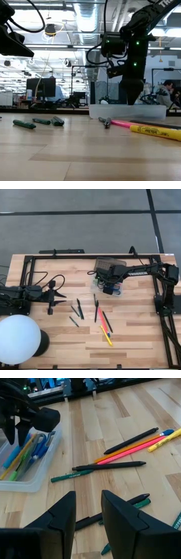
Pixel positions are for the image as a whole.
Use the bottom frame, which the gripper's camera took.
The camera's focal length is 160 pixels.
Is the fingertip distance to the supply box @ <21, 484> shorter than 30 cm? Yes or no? yes
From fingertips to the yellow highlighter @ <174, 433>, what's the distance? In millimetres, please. Close to 326 mm.
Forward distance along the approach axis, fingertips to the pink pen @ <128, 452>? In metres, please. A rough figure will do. Approx. 0.24 m.
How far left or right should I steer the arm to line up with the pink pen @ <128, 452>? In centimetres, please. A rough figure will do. 10 cm right.
